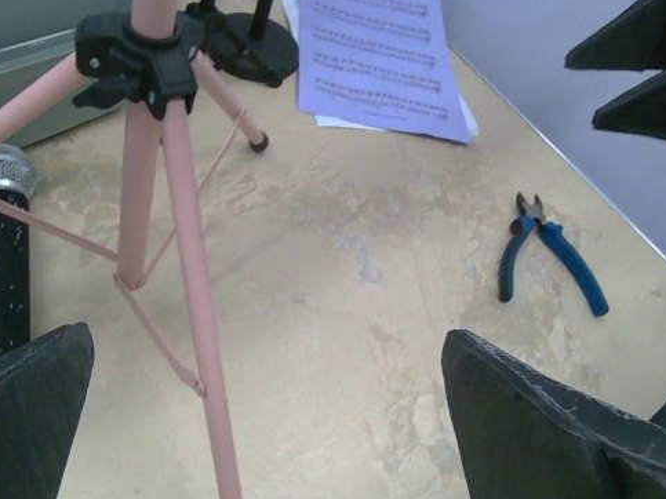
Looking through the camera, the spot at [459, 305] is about 57.3 cm away.
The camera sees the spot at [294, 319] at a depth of 50.6 cm.
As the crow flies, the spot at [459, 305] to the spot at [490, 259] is 7.5 cm.
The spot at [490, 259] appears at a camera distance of 62.0 cm.
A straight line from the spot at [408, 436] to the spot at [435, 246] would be 20.2 cm long.
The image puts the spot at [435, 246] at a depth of 60.7 cm.
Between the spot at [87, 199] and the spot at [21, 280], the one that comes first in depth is the spot at [21, 280].
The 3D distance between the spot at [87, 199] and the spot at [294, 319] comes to 20.8 cm.
